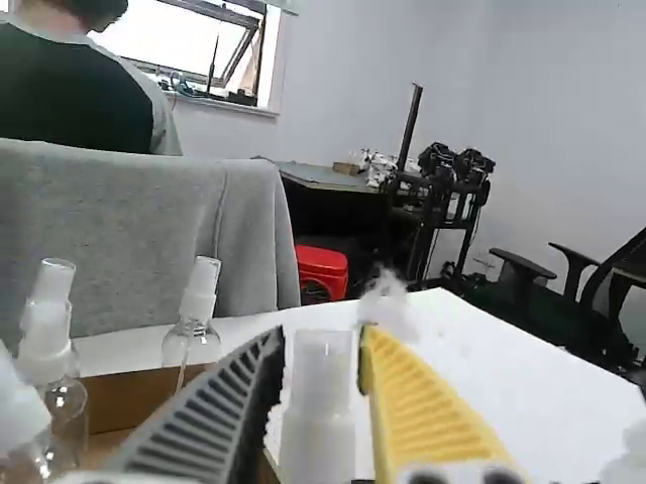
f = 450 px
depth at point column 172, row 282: 0.5 meters.
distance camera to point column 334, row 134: 2.8 meters.
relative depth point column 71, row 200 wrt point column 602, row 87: -1.9 meters.
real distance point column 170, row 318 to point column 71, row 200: 0.2 meters.
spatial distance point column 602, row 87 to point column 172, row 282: 2.5 meters.
